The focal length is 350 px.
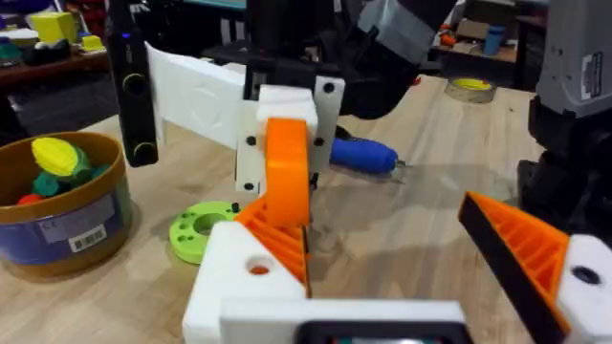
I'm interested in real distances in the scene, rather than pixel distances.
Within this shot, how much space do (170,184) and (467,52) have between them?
2204mm

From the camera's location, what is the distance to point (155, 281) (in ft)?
1.129

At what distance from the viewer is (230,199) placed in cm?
45.8

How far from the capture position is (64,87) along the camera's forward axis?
281.6 centimetres

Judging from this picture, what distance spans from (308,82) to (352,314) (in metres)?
0.151

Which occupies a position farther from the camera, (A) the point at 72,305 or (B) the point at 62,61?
(B) the point at 62,61

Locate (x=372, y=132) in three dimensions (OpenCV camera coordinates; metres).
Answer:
(0.126, -0.079, 0.637)

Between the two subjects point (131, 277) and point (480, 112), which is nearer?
point (131, 277)

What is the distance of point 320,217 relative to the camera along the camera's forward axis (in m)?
0.435

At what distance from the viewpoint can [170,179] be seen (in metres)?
0.492

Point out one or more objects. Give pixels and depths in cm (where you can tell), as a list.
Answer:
- blue screwdriver (363, 156): 49.9 cm
- flat green ring disc (199, 230)
- yellow bucket (58, 215): 30.2 cm

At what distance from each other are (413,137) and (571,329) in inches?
21.75

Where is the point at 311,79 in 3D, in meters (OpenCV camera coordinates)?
(0.005, -0.056, 0.204)

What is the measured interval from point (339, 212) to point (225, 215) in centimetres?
14.3

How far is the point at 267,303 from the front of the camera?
0.282 ft

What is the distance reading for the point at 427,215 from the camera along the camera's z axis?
44.3 cm

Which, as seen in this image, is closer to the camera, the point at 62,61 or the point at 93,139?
the point at 93,139

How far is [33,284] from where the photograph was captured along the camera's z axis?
0.338m
